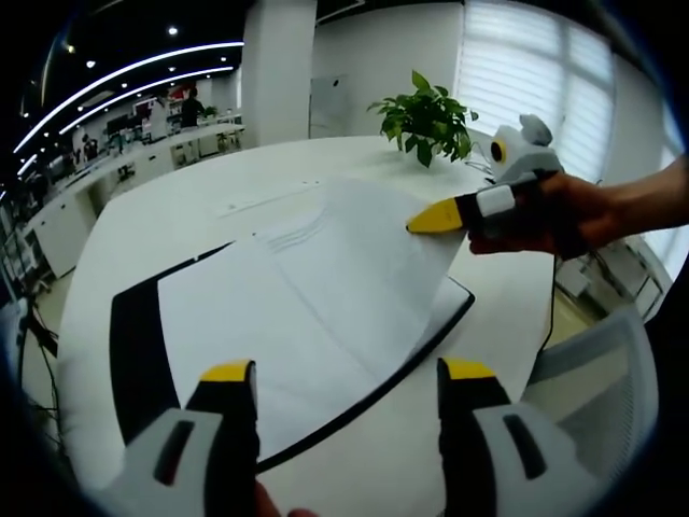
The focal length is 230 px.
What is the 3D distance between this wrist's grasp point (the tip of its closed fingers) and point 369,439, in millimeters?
109

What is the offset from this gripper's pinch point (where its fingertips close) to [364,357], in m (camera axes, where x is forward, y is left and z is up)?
(0.096, -0.014, -0.039)

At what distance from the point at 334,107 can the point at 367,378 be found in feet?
11.37

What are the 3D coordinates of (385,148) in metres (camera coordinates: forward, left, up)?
(1.032, -0.194, 0.555)

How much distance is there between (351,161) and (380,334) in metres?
0.69

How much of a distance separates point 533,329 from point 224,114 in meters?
6.13

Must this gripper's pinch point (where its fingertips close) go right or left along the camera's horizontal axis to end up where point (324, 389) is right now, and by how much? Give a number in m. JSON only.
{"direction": "left", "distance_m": 0.024}

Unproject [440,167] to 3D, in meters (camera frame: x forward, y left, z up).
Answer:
(0.859, -0.401, 0.391)

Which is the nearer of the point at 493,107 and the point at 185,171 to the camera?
the point at 185,171

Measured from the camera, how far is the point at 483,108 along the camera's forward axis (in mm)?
1570

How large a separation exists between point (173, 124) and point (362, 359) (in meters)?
4.77

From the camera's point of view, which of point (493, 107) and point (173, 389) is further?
point (493, 107)

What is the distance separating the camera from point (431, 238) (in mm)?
195

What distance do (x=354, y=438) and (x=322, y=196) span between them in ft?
1.54

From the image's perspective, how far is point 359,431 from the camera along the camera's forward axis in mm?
160

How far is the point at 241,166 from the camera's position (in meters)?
0.69

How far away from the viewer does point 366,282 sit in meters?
0.29

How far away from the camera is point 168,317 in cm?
22.2

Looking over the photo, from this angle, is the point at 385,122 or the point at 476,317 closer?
the point at 476,317

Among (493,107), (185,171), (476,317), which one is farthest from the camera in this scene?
(493,107)

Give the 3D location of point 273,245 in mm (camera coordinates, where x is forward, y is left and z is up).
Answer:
(338, 113, 22)

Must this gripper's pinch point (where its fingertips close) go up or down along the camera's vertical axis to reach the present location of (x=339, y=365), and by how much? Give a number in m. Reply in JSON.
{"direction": "down", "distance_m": 0.045}

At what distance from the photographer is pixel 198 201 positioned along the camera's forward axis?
1.548ft

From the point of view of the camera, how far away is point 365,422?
0.546 ft

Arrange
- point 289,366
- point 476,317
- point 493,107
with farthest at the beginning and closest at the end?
point 493,107 → point 476,317 → point 289,366

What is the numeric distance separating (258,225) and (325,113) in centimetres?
332.6

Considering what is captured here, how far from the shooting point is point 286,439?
14.3 centimetres
